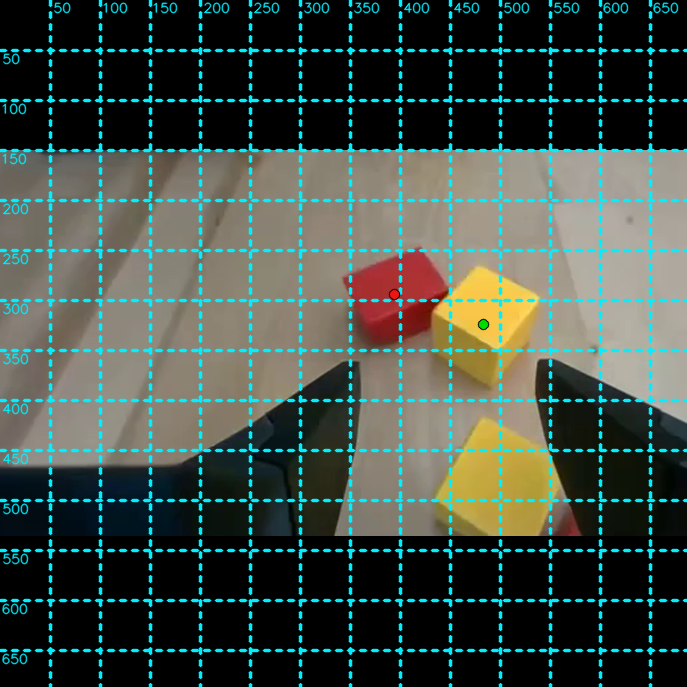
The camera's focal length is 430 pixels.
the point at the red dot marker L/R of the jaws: left
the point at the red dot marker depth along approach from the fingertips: 7.2 centimeters
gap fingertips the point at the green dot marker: 5.0 centimeters
